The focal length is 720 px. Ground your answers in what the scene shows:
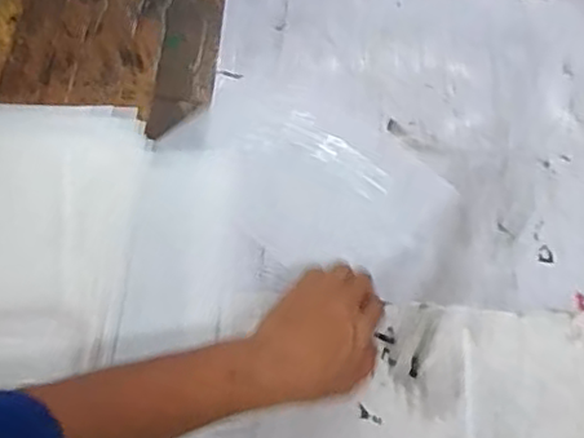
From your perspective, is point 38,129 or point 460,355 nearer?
point 460,355

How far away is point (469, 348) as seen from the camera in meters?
0.62

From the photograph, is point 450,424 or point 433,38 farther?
point 433,38

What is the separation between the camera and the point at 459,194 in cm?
68.3

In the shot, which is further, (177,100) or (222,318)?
(177,100)

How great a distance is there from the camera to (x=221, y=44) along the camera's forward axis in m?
0.77

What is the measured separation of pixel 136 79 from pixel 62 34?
10.5 centimetres

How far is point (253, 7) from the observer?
0.79 metres

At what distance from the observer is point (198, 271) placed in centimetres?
64.7

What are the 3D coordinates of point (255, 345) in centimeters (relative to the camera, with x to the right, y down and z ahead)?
(-2.7, 8.9, 50.9)

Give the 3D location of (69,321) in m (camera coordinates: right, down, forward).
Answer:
(-0.190, 0.086, 0.603)

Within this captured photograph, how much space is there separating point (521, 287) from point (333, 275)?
7.04 inches

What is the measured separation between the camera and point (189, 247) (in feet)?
2.15

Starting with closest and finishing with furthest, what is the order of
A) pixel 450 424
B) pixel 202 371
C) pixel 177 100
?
pixel 202 371, pixel 450 424, pixel 177 100

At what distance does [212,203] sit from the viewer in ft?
2.23

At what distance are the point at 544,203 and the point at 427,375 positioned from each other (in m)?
0.20

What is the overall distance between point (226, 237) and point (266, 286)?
0.06 metres

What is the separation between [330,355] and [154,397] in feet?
0.45

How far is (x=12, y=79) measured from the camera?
74.1 centimetres

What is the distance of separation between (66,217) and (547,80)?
0.50 m

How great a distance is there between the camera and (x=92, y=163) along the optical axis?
696 millimetres

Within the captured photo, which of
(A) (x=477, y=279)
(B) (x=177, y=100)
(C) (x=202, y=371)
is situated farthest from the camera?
(B) (x=177, y=100)

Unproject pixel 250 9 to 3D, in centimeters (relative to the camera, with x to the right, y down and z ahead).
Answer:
(-4.7, -22.9, 78.8)
